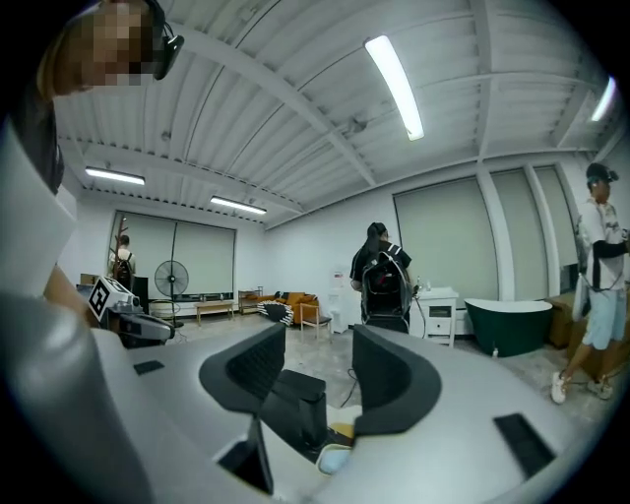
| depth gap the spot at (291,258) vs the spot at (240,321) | 0.85 m. |
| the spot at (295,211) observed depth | 3.54 m. |
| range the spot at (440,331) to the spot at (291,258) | 3.57 m. |
